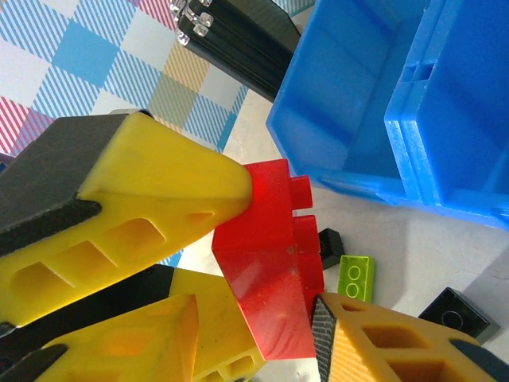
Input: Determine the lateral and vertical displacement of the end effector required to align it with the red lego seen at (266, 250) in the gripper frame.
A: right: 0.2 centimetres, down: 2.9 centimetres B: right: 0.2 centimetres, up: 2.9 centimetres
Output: B
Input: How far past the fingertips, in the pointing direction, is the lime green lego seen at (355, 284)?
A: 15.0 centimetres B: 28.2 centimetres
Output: A
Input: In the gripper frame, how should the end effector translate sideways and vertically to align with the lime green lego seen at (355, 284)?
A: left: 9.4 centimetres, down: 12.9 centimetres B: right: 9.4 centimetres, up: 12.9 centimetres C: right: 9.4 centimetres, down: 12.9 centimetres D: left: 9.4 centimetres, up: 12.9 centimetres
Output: C
